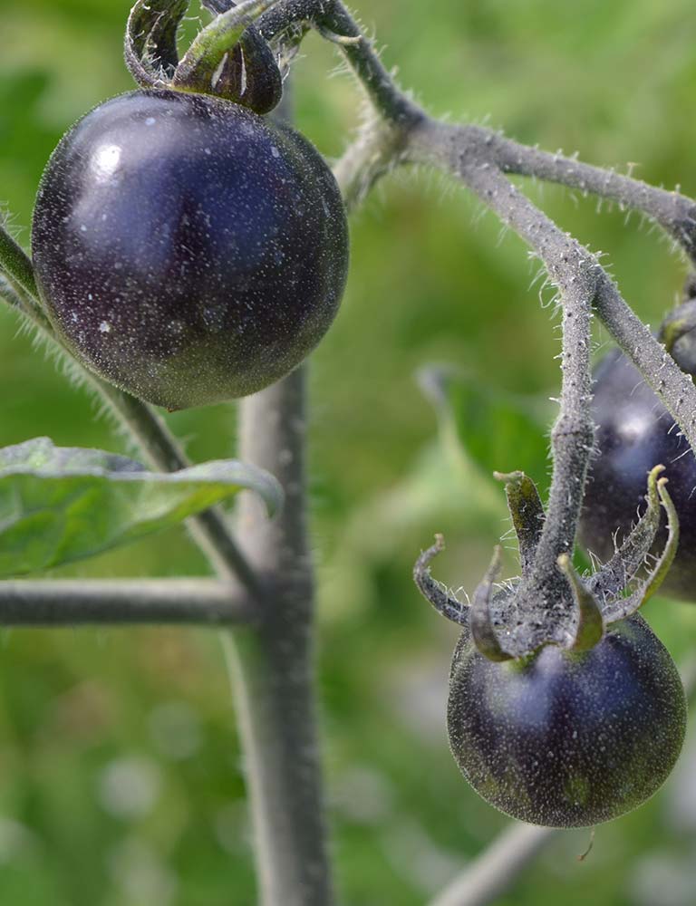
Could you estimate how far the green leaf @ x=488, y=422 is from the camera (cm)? roughly 28 cm
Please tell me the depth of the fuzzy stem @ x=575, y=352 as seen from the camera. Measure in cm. roughly 18 cm
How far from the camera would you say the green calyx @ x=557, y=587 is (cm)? roughly 17 cm
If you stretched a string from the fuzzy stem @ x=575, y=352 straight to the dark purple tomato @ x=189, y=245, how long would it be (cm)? roughly 3 cm
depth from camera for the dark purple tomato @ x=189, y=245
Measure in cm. roughly 17 cm
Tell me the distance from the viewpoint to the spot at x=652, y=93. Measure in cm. roughly 32 cm
